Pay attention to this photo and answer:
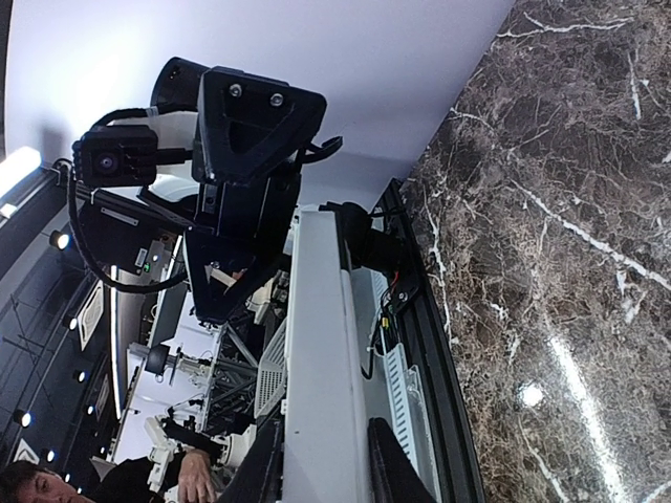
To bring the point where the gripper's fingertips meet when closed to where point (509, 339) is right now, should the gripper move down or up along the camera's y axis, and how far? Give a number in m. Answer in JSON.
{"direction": "down", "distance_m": 0.033}

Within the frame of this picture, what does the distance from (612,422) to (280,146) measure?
283mm

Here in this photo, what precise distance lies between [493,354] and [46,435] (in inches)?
220.79

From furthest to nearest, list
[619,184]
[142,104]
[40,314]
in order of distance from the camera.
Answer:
1. [40,314]
2. [142,104]
3. [619,184]

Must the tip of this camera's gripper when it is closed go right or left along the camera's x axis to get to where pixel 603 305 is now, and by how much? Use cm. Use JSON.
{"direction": "right", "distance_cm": 22.1}

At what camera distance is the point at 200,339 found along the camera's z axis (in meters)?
3.679

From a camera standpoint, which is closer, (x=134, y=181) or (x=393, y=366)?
(x=134, y=181)

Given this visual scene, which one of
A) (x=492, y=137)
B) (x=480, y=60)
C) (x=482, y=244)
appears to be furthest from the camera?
(x=480, y=60)

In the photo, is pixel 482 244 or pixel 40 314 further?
pixel 40 314

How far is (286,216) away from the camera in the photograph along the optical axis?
22.5 cm

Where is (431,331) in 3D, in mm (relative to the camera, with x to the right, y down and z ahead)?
(136, 101, 439)

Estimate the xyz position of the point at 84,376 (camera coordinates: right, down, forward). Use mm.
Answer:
(-3623, 1866, 4348)

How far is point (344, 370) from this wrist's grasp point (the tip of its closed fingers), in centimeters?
2.0

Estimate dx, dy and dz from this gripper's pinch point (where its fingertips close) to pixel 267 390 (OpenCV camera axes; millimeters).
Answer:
(-194, 411, 1046)

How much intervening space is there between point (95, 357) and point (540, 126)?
595.1 centimetres

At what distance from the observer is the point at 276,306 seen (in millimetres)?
1407

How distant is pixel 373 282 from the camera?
2.136 feet

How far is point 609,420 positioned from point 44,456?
580.3 centimetres

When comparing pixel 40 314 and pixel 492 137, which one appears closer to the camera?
pixel 492 137

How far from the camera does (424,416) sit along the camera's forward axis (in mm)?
385

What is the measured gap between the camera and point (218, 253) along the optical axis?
0.718 feet

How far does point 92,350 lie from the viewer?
4.536 metres

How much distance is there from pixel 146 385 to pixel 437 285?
3496 millimetres

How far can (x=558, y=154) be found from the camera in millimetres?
315

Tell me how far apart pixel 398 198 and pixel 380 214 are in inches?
1.85

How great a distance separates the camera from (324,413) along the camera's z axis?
0.087 metres

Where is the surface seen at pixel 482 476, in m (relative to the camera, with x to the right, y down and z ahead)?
(0.147, 0.210, 0.270)
